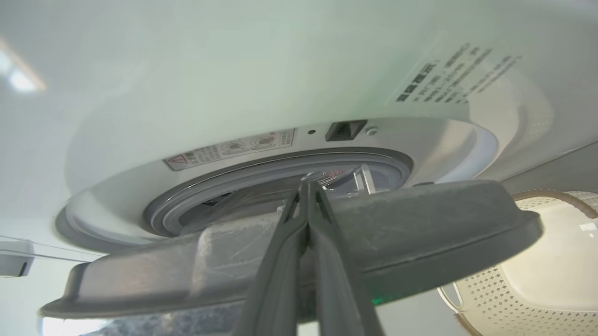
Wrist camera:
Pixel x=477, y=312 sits 42.4 centimeters from the camera.
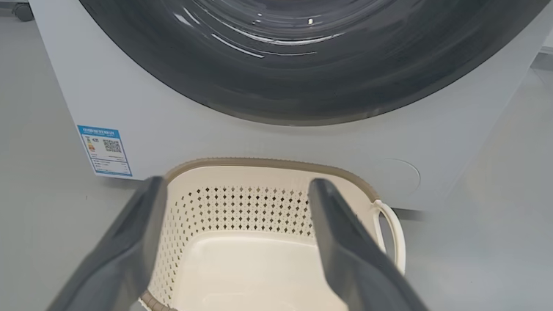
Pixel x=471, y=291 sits 54.3 centimeters from the camera.
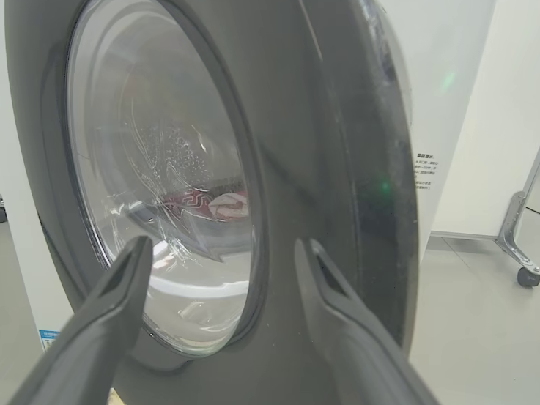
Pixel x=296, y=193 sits 13.4 centimeters from the camera.
